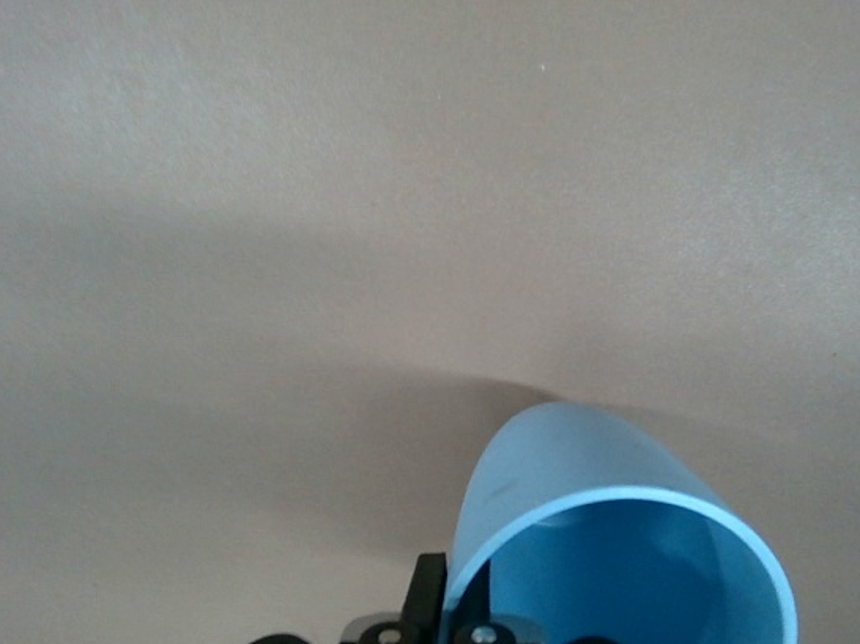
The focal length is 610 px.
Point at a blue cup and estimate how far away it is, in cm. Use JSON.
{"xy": [602, 539], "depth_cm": 22.8}
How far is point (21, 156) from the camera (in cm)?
21.9
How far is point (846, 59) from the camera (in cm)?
20.4
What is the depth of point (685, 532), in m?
0.194
